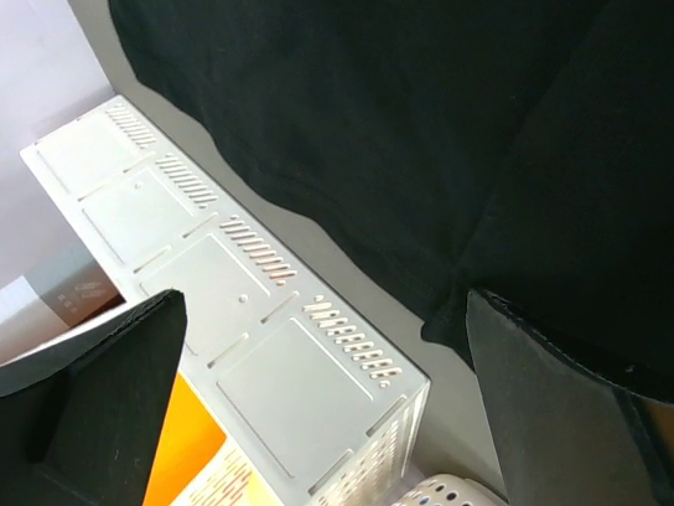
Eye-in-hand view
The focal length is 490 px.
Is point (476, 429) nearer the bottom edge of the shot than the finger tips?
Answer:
Yes.
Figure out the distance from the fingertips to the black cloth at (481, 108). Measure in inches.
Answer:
2.9 inches.
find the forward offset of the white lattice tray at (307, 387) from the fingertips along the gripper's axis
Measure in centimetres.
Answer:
1.6 centimetres.
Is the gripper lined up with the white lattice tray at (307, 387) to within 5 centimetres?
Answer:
No.
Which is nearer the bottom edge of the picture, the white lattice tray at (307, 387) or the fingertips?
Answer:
The white lattice tray at (307, 387).
